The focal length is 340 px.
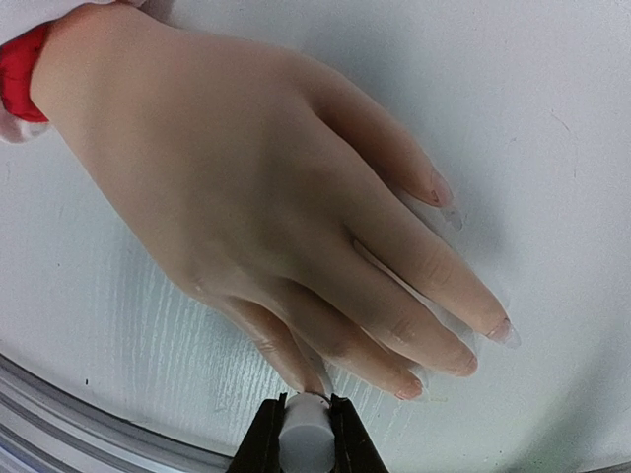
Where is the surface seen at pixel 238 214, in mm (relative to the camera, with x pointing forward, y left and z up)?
(90, 19, 6)

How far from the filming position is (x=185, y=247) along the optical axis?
0.094 m

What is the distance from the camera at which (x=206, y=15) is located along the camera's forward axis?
11.5cm

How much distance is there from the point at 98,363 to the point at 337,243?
12.8 centimetres

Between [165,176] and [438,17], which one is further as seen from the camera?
[438,17]

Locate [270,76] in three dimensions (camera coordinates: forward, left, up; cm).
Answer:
(9.3, 1.1, 4.8)

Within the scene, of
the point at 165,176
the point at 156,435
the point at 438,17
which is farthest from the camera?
the point at 156,435

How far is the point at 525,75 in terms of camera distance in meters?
0.118

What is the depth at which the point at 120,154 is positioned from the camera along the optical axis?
0.289 feet

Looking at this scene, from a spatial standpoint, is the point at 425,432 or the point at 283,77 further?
the point at 425,432

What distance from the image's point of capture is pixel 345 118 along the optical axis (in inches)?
3.98

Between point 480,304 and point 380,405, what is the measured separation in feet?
0.217

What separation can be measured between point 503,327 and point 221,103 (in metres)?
0.118

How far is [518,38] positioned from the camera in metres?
0.116

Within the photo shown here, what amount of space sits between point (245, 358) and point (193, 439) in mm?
56

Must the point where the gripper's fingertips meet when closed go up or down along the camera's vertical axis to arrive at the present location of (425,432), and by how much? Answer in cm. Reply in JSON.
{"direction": "down", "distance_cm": 4.1}

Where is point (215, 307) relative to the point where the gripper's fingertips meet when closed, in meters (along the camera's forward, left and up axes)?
(0.014, 0.033, 0.028)

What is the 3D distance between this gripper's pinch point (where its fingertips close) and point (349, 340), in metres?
0.025

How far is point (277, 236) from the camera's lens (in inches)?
3.62

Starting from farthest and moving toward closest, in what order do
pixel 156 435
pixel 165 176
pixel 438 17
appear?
pixel 156 435 → pixel 438 17 → pixel 165 176

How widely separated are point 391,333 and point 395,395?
4.0 centimetres

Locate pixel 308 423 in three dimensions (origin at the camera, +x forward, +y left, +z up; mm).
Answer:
(73, 0, -44)

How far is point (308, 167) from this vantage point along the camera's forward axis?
0.298 feet

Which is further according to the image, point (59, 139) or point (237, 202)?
point (59, 139)

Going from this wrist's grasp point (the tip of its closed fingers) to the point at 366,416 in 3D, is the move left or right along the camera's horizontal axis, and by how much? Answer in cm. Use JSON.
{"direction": "right", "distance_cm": 2.3}

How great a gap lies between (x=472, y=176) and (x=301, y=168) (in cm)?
7.5

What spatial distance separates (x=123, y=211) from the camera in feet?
0.311
